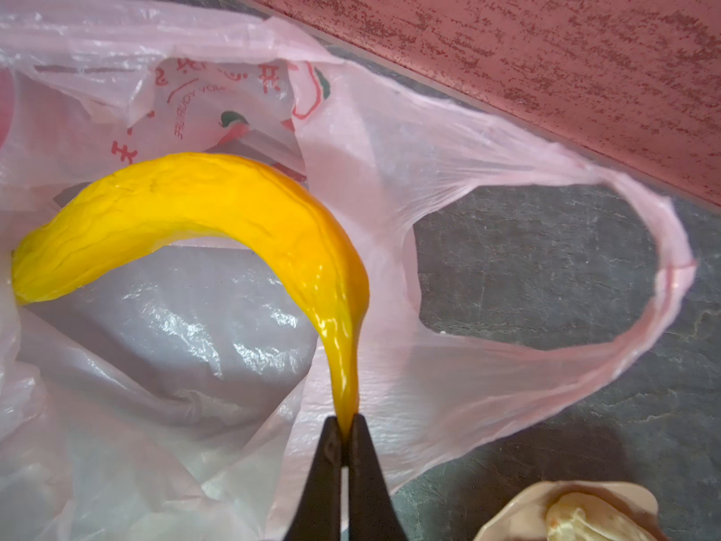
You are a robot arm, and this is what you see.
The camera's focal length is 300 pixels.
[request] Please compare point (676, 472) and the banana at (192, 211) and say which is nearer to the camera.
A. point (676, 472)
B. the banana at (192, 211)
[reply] B. the banana at (192, 211)
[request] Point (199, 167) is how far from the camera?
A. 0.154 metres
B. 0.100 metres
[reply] B. 0.100 metres
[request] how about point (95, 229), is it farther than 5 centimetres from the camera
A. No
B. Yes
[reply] B. Yes
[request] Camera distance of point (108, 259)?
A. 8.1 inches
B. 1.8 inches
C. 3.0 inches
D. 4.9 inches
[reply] D. 4.9 inches
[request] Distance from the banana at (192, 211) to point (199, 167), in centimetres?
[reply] 1.5 centimetres
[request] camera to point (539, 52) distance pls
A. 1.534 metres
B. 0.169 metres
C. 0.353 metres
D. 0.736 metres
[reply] C. 0.353 metres
